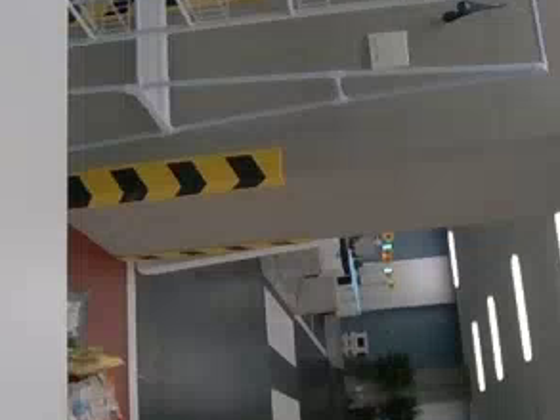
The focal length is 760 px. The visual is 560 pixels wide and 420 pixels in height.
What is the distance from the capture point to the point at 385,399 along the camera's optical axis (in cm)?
915.7

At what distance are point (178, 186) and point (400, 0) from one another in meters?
0.895

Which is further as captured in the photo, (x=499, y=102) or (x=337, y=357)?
(x=337, y=357)

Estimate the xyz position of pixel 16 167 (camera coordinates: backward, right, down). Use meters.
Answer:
(-0.580, -0.201, -0.032)

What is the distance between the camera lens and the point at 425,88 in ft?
7.208

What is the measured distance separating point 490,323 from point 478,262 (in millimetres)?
749

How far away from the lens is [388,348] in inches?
366.45

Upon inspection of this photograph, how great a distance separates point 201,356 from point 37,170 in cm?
395.8

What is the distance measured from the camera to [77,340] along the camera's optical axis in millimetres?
2272

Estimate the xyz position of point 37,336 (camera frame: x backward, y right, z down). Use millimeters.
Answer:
(-573, -187, 98)

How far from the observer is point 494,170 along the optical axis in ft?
8.068

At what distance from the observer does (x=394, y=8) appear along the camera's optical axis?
7.969 feet

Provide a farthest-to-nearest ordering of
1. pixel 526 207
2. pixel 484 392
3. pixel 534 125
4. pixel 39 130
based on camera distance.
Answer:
pixel 484 392 > pixel 526 207 > pixel 534 125 > pixel 39 130

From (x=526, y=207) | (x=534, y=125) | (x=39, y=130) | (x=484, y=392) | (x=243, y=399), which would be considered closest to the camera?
(x=39, y=130)

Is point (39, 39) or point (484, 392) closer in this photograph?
point (39, 39)

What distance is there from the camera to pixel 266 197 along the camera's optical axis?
2.527 meters

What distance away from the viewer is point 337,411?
30.666 ft

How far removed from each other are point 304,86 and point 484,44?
0.559 m

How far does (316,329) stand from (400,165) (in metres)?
7.367

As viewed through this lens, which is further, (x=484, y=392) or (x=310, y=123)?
(x=484, y=392)

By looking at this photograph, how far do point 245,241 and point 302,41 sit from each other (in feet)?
2.916

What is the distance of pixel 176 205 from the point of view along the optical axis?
2.519m

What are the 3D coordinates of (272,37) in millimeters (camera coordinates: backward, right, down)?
(-2475, -25, -549)
